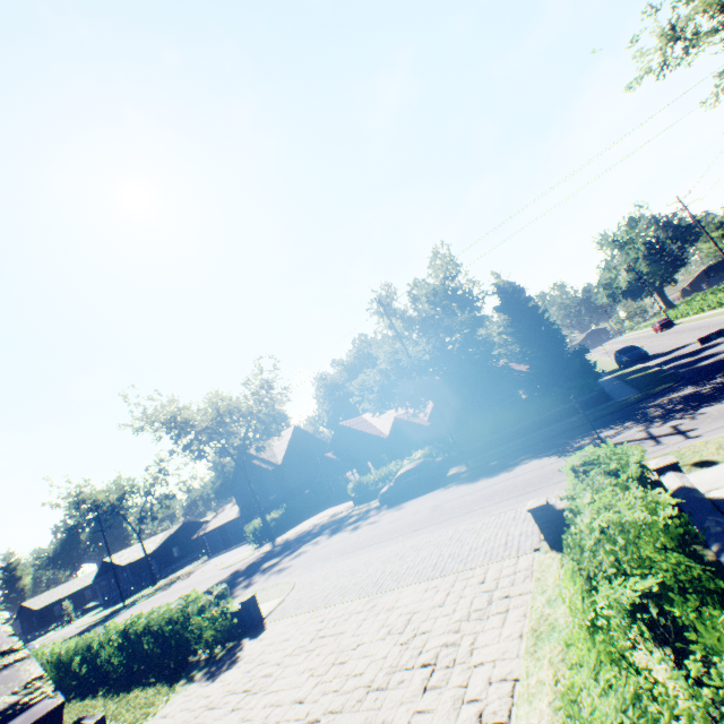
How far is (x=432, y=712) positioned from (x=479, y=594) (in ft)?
9.25

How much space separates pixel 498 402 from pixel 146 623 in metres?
38.1

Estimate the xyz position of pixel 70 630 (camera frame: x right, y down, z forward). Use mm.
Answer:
(-36840, 33978, 45781)

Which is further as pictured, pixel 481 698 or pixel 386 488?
pixel 386 488

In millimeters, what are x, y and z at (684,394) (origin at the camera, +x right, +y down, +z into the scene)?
(13041, 1302, 14617)

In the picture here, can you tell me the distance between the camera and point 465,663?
18.9ft

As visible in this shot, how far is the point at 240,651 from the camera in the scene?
11.0 m

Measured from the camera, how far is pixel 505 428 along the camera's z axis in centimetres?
2356

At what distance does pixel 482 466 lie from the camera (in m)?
20.5

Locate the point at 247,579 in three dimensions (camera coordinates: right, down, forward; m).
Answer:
(-6.85, 12.99, 21.59)

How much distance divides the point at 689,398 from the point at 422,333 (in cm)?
1480

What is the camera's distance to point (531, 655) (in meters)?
5.26

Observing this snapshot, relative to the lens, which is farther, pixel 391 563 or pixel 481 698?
pixel 391 563

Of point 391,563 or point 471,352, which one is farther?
point 471,352

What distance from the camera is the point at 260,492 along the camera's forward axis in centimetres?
4644

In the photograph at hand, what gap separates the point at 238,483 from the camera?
50.1 m

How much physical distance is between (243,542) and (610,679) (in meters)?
54.6

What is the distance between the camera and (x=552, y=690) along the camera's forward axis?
4.54m

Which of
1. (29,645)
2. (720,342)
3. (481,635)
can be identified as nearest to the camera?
(481,635)

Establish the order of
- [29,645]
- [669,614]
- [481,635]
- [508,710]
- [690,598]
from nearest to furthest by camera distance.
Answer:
1. [690,598]
2. [669,614]
3. [508,710]
4. [481,635]
5. [29,645]

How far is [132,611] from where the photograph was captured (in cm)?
3369

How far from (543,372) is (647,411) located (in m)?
9.40

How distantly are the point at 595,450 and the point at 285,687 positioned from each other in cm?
799
